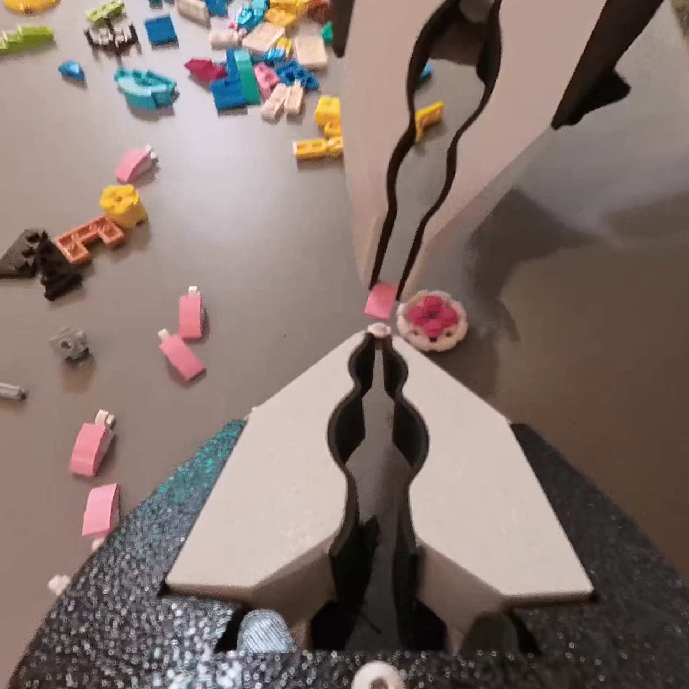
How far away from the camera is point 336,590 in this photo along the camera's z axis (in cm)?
7.1

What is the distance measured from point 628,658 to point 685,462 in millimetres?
135

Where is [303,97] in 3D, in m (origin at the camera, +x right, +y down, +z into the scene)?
(-0.020, -0.131, 0.257)

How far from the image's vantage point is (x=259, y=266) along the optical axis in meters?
0.201

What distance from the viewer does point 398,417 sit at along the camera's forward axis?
4.03 inches

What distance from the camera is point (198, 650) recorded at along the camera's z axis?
5.5 centimetres

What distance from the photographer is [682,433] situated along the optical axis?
0.516 ft

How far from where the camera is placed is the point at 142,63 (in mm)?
278

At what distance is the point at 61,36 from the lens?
0.290 m

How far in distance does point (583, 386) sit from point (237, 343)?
0.138 m

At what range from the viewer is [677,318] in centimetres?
18.4

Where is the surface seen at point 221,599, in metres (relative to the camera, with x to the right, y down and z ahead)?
(-0.017, 0.037, 0.062)

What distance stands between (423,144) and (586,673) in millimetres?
242

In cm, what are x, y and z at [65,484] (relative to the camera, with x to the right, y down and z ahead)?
(-9.3, 4.8, 15.3)

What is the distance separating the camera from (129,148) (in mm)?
241
